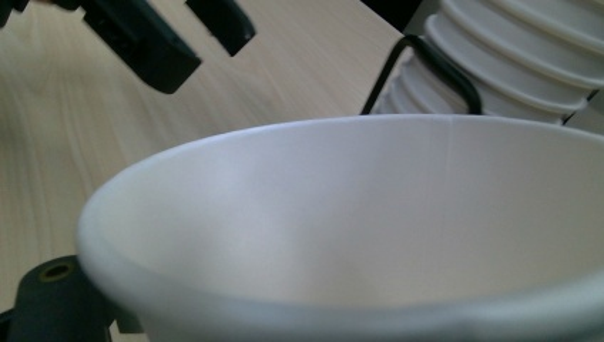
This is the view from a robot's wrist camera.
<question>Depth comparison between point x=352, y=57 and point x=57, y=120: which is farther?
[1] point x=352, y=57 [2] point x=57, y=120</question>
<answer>1</answer>
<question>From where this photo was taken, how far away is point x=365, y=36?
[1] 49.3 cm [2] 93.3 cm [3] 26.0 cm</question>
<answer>1</answer>
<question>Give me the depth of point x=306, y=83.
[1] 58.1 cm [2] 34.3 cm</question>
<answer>2</answer>
